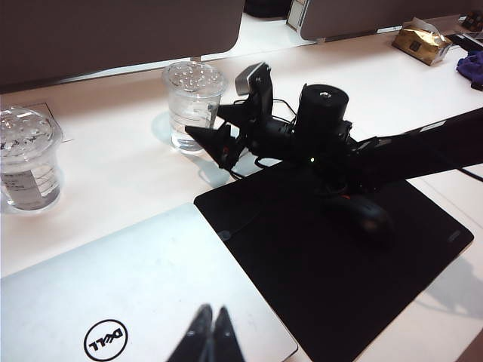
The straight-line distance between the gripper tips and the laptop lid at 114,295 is 31.6 centimetres.
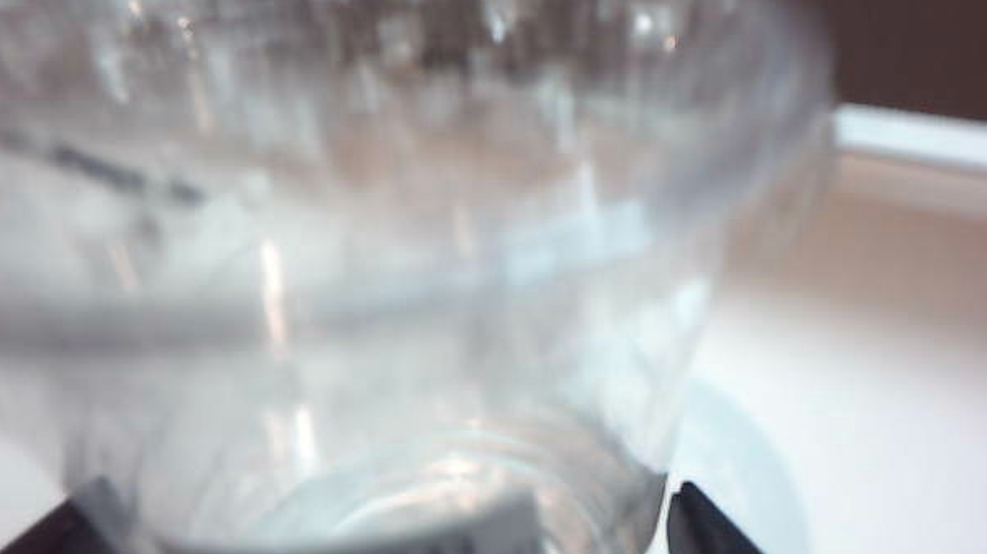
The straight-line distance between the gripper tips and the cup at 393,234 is 17.4 centimetres.
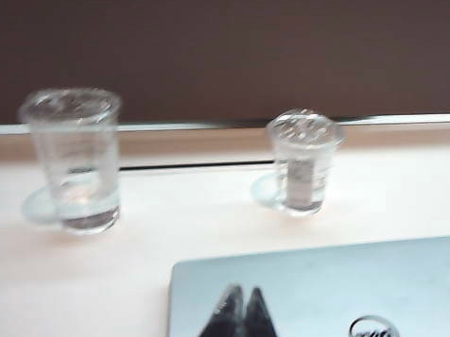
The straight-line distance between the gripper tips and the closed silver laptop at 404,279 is 35.7 centimetres.
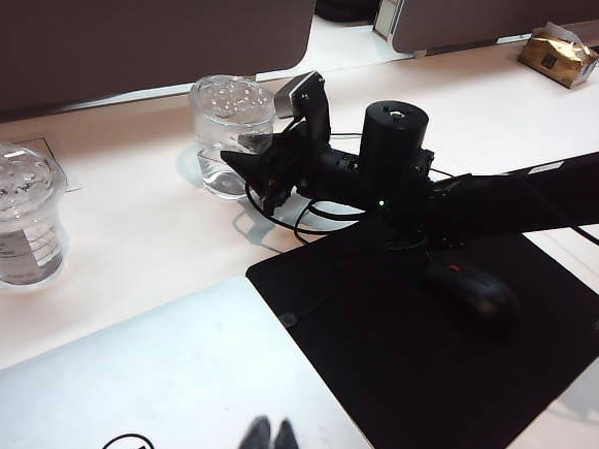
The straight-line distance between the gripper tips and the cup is 43.4 centimetres.
